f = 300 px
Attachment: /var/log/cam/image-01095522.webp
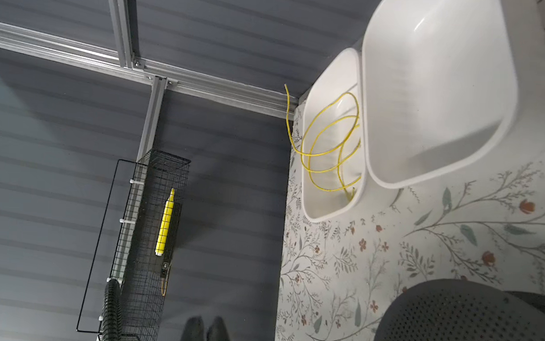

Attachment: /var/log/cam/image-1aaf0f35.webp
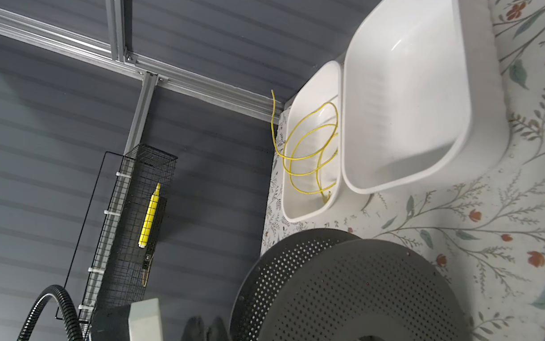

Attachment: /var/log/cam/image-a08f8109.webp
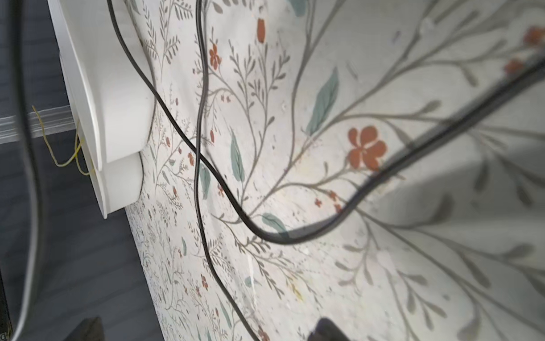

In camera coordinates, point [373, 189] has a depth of 11.6cm.
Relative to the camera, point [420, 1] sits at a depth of 8.8cm.
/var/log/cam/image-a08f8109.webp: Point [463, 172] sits 9.3cm from the camera.
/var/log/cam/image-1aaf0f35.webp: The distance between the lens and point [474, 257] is 33.0cm.
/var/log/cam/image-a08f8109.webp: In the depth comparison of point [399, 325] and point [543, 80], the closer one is point [543, 80].
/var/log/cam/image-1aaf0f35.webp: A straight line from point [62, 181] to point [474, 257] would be 74.6cm long.
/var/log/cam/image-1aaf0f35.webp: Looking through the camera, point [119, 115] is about 71.4cm away.
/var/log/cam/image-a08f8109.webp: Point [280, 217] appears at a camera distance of 16.5cm.
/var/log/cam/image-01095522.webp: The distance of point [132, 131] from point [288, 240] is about 45.8cm.
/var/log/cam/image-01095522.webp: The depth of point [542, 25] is 31.6cm.
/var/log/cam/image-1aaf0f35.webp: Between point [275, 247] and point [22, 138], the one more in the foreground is point [275, 247].
